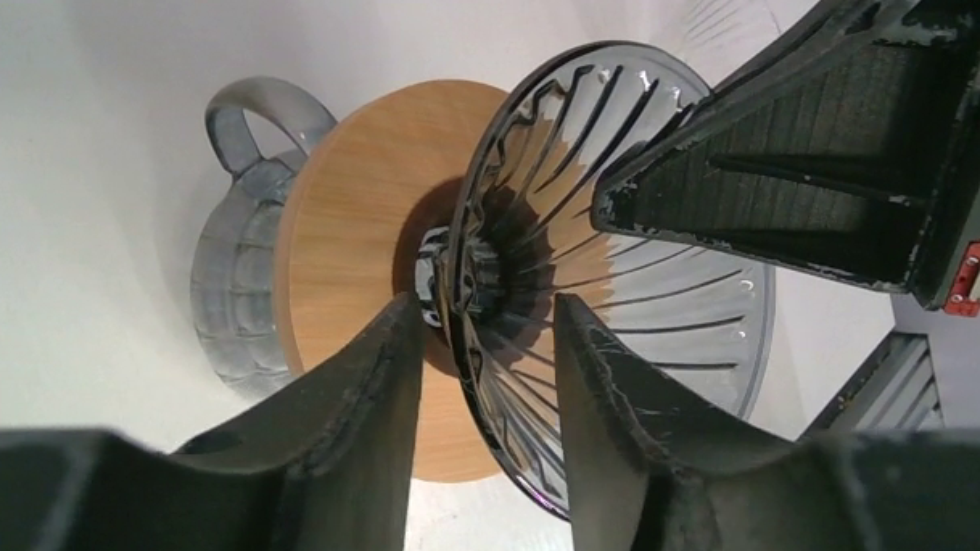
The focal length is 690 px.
To line up with the round wooden plate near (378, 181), the gripper must shift left.
In the pointing direction, the distance still to close between the jaws and the round wooden plate is 4.8 cm.
